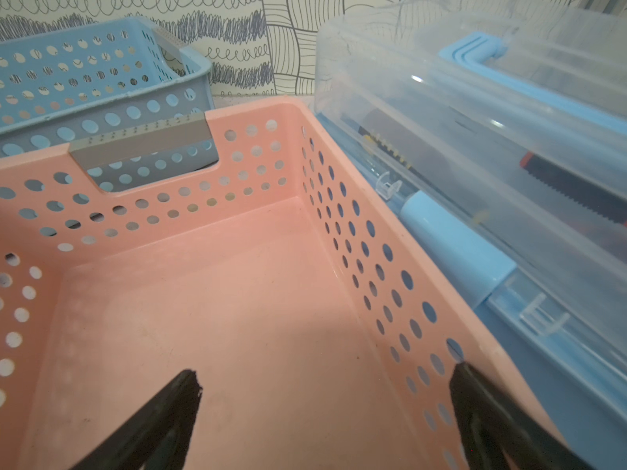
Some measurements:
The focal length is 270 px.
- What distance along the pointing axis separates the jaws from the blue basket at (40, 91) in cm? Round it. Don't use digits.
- Twenty-seven centimetres
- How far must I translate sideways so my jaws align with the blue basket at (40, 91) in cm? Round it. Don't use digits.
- Thirty-two centimetres left
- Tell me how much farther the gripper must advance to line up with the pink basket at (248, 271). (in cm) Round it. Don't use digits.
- Ten centimetres
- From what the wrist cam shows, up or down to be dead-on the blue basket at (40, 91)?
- Up
